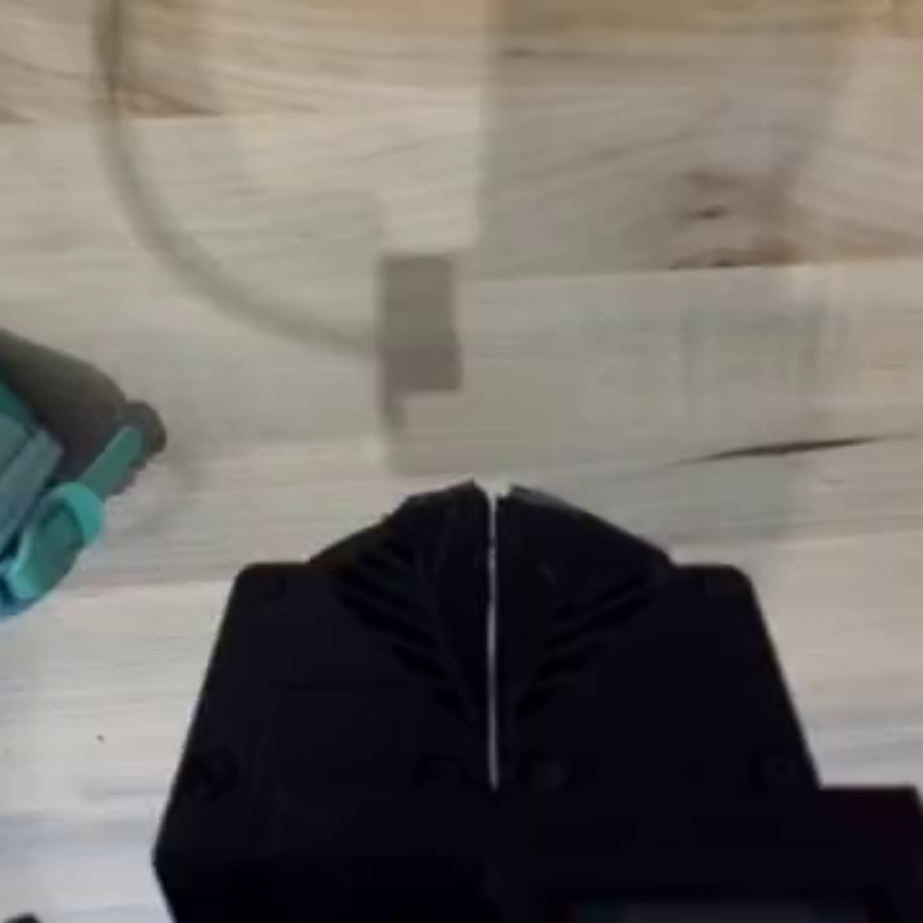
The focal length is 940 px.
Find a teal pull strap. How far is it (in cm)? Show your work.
Location: (67, 524)
Opposite edges: (49, 493), (99, 533)
Span in the image = √((99 - 49)² + (533 - 493)²) = 64 px
Actual span ≈ 1.6 cm
Distance = focal length × actual span / span in the image = 940 × 1.6 / 64 = 23.5 cm
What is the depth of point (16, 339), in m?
0.25
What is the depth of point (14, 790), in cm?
32.5
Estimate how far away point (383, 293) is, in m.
0.25
